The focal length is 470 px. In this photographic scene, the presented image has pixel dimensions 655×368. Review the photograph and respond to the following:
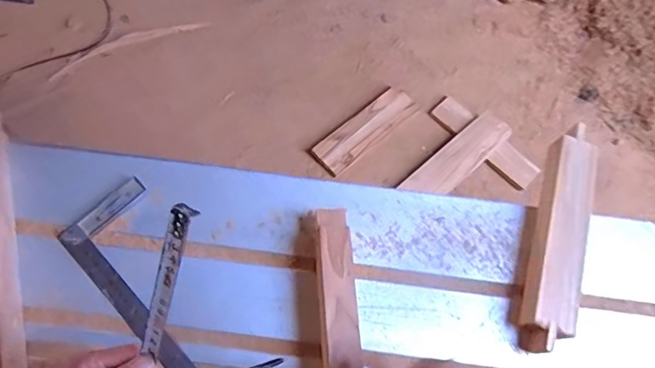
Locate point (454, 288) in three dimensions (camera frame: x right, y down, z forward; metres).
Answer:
(0.162, 0.135, 0.626)

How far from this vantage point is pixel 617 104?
6.083 feet

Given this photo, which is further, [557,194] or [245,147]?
[245,147]

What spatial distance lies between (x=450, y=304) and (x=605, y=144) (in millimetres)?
1509

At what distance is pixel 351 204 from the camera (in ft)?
2.13

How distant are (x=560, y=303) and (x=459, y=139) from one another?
3.717 feet

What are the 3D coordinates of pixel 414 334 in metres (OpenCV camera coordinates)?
(0.106, 0.187, 0.595)

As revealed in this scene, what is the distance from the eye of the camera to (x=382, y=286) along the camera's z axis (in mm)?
610

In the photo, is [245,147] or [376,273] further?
[245,147]

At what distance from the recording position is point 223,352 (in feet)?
1.82

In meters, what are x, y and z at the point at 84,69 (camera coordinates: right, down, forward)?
(-0.913, -0.430, 1.687)

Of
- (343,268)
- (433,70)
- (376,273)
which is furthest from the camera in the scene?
(433,70)

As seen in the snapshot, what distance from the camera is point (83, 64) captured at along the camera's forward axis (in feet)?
5.55

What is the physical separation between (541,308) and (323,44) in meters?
1.45

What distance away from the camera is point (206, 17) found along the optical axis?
72.93 inches

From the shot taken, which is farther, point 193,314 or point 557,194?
point 557,194

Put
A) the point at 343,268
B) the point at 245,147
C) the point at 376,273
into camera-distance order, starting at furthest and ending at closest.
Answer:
the point at 245,147 → the point at 376,273 → the point at 343,268

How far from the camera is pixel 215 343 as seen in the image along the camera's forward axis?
1.823 feet

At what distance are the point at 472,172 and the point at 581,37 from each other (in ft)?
2.51

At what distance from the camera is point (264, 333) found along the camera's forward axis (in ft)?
1.86

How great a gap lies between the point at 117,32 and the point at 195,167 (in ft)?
4.63

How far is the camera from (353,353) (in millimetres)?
523

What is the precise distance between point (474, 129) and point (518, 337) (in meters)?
1.19
